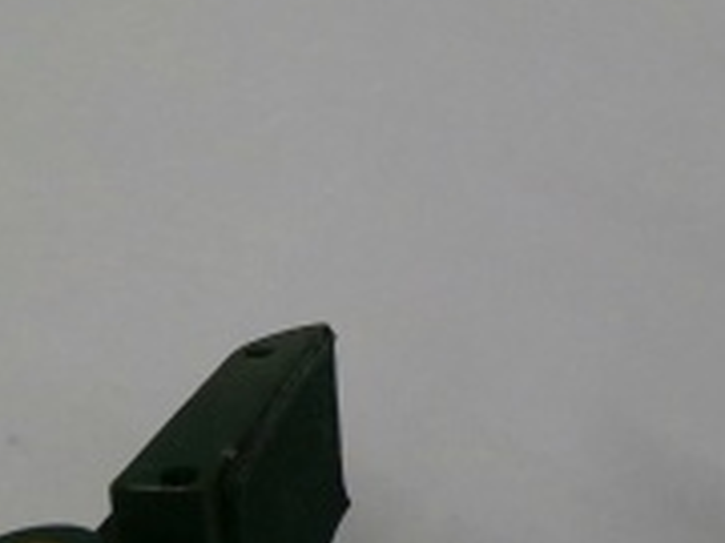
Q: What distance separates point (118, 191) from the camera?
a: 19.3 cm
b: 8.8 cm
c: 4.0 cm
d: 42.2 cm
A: a
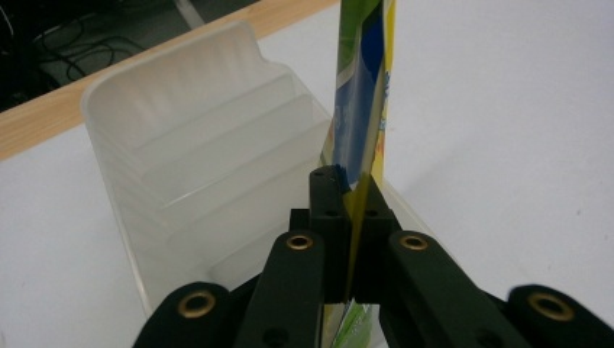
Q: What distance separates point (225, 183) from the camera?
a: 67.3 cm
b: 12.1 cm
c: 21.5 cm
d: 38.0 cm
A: c
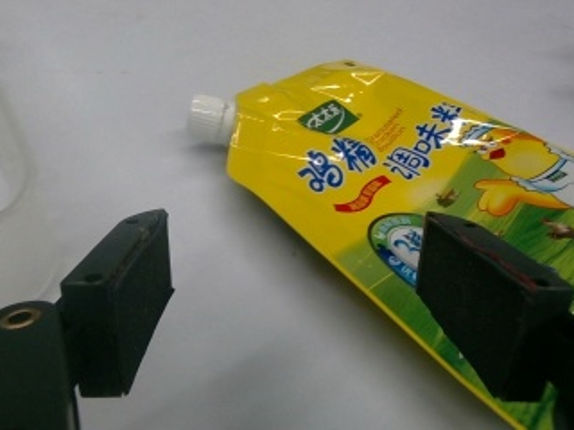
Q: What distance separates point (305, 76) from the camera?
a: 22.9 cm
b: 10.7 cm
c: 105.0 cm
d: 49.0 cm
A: a
